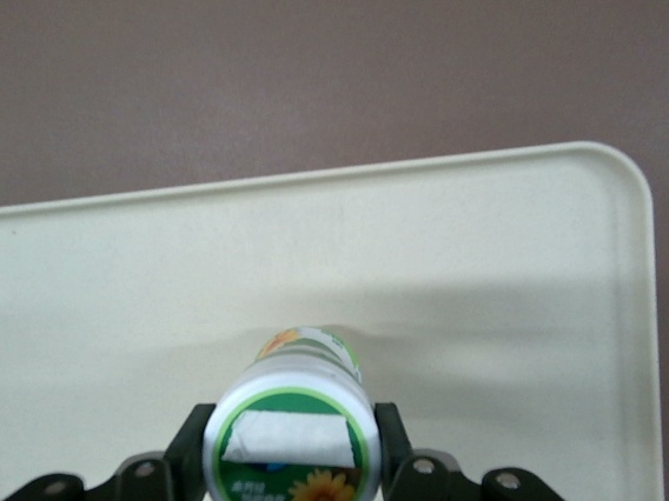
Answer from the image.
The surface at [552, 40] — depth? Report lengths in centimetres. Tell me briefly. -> Approximately 23.0cm.
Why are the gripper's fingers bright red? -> They aren't red; they're black.
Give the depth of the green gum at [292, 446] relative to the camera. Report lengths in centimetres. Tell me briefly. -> 12.5cm from the camera.
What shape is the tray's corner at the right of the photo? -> The tray's corner is rounded.
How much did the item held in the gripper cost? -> I can't tell its price from the photo.
